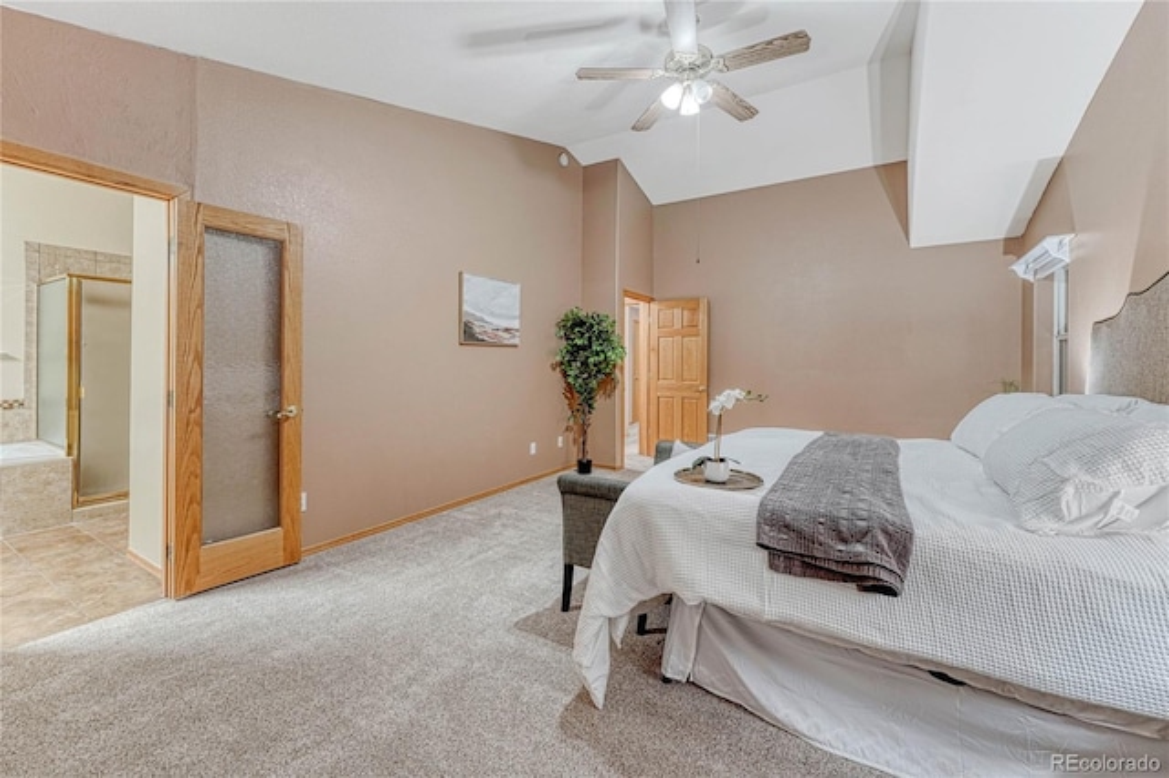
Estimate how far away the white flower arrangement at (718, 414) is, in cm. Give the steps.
Edges: (763, 393), (712, 458)
True span ≈ 34.2 cm
Span in pixels = √((763 - 712)² + (458 - 393)²) = 83 px
Focal length ≈ 500 px
Distance = focal length · true span / span in pixels = 500 · 34.2 / 83 = 206.0 cm
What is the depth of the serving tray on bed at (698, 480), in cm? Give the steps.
Edges: (675, 479), (762, 480)
True span ≈ 34.1 cm
Span in pixels = √((762 - 675)² + (480 - 479)²) = 87 px
Distance = focal length · true span / span in pixels = 500 · 34.1 / 87 = 196.0 cm
